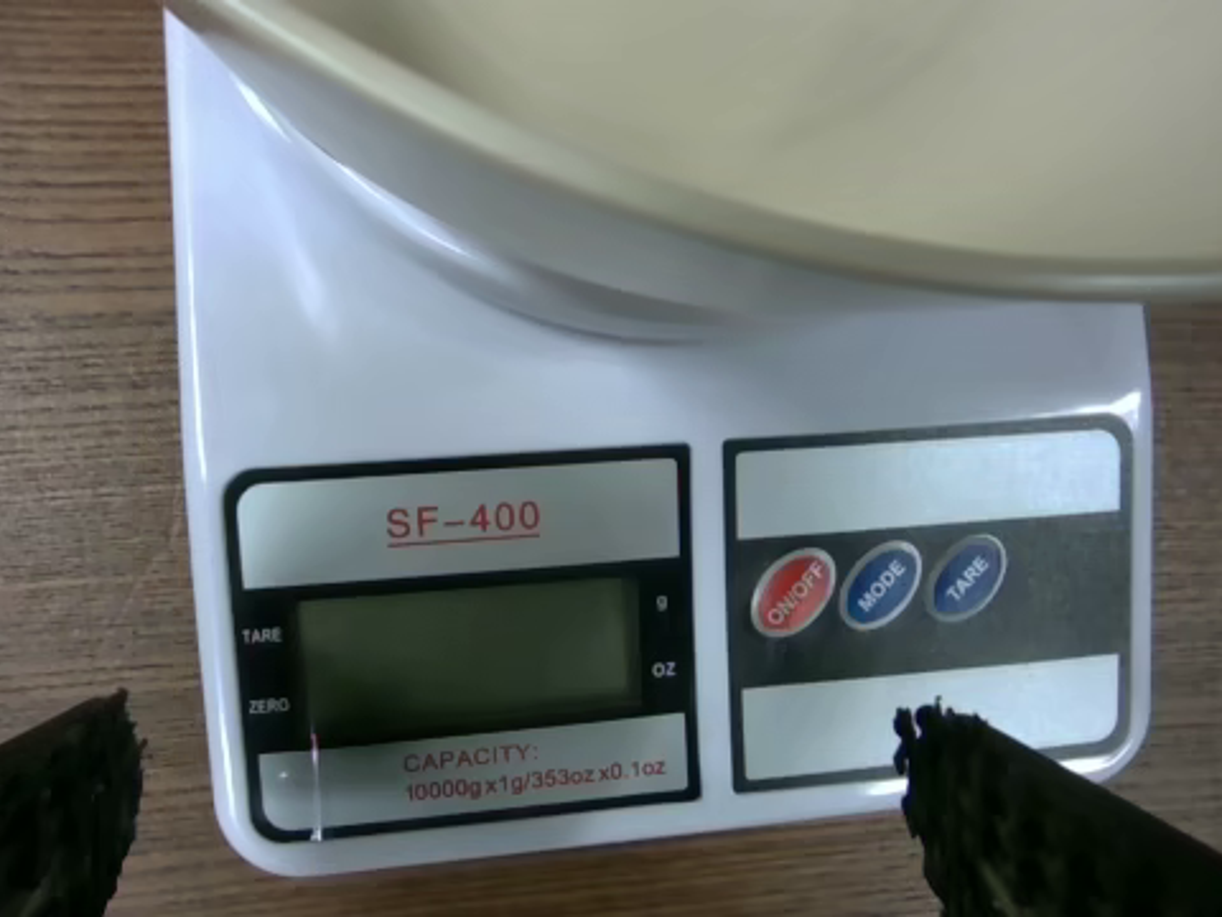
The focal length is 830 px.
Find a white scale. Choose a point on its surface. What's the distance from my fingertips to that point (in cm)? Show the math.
Where the fingertips would meet: at (532, 753), depth ≈ 9.5 cm
White scale: at (599, 564), depth ≈ 12.4 cm
Ahead = object depth − fingertip depth = 12.4 − 9.5 = 2.9 cm
Right of the fingertips ≈ 1.0 cm
Down from the fingertips ≈ -1.8 cm
Distance = √(ahead² + right² + down²) = √(2.9² + 1.0² + (-1.8)²) = 3.6 cm
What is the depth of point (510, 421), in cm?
12.1
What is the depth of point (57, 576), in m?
0.135
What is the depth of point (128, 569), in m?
0.136
